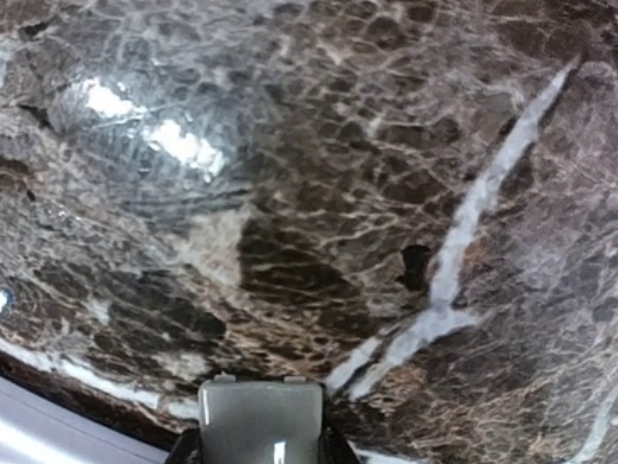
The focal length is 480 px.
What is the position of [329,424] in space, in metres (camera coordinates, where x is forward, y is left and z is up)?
(0.094, -0.005, -0.040)

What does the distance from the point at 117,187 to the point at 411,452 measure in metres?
0.08

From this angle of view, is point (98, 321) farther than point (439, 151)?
Yes

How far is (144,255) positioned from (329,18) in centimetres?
5.0

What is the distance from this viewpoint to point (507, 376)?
0.09 meters

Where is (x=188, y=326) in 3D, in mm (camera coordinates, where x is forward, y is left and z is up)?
(86, 22, -18)

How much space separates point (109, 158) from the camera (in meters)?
0.07

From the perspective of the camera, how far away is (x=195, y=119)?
0.07m

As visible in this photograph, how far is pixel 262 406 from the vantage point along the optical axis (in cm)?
8.6

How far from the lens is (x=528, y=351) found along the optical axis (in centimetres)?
8.3

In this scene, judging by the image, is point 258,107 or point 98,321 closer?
point 258,107

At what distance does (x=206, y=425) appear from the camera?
8.6 centimetres

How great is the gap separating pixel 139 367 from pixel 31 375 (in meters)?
0.03

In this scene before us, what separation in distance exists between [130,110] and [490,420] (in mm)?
92

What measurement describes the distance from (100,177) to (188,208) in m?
0.02

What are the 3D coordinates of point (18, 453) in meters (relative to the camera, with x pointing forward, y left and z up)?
(0.089, 0.066, -0.053)

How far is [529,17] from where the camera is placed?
5.8 centimetres

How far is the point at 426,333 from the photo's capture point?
0.08 m

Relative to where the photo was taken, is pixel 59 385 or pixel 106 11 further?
pixel 59 385

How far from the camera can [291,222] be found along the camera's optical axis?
0.07m

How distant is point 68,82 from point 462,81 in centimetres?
6.0
